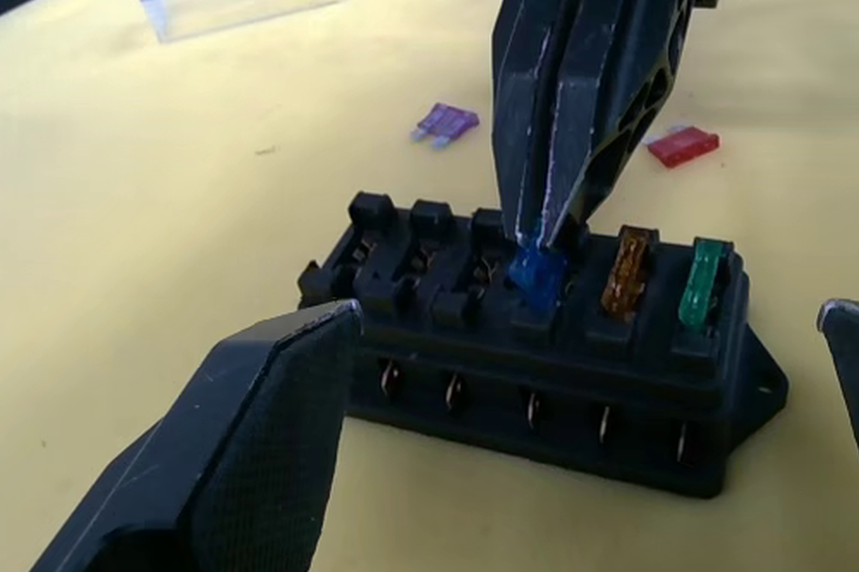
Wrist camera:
Quick one: depth of the purple fuse at 445,121? (in millimetres) Digits only.
250
Quick one: depth of the blue fuse at 533,277? (in millimetres) Digits only.
133
Quick one: depth of the red fuse at 682,145? (in millimetres) Digits only.
219
Quick one: depth of the green fuse at 705,280? (in millimetres) Digits only.
126
Quick one: depth of the orange fuse at 627,270? (in millimetres) Digits only.
130
Report the point-to-point distance between the green fuse at 705,280 and the purple fuse at 445,121. (in millimetres) Digits only.
150
What would you say the width of the blue fuse at 533,277 is? (in millimetres) Digits only.
11
Estimate how far the orange fuse at 627,270 lies from the blue fuse at 533,277 in the physical scene. (in millimetres) Digits only.
18
